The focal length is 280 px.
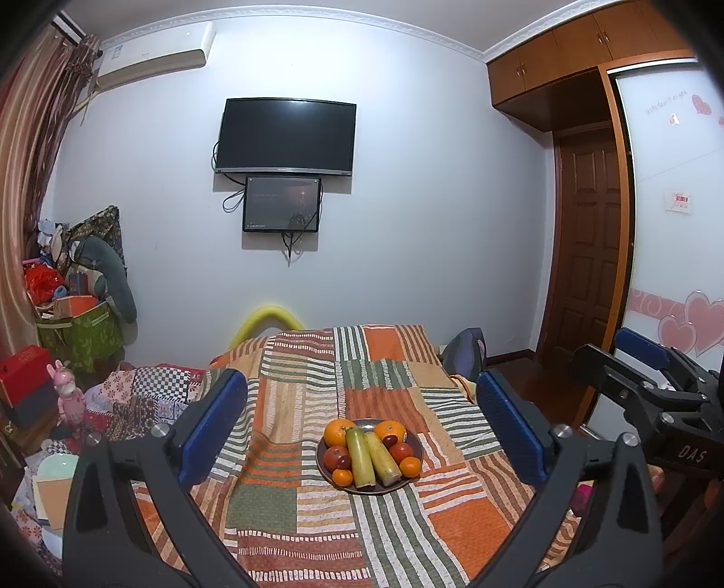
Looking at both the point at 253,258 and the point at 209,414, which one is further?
the point at 253,258

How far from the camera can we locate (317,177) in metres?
1.348

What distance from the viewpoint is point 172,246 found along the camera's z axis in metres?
1.239

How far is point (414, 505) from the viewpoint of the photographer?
0.330 metres

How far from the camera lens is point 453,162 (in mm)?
1586

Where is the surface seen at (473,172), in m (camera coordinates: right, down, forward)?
(0.738, -0.797, 1.638)

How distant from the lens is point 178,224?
1227 mm

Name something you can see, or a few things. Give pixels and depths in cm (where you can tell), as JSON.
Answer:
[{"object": "green storage bag", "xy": [82, 335]}, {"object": "round dark plate", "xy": [321, 450], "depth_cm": 44.5}, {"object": "brown door", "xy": [588, 244], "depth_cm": 153.5}]

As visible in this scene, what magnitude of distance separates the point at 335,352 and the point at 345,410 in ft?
0.766

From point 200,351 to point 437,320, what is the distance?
1.497 meters

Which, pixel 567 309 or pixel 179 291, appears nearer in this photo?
pixel 179 291

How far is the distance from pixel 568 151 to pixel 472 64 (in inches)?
40.20

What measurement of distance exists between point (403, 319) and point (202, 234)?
127.3cm

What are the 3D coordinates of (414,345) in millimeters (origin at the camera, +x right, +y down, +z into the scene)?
(168, 178, 892)

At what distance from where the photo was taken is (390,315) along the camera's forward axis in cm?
168.2

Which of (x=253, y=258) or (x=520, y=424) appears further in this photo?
(x=253, y=258)

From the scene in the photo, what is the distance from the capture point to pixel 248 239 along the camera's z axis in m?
1.361

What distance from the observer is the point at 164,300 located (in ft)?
4.193
